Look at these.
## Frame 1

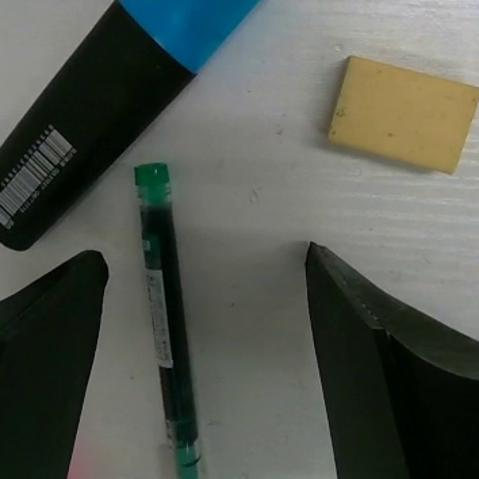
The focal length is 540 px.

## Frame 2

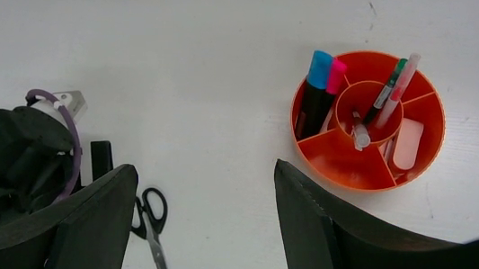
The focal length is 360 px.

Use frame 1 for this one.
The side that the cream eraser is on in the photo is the right.
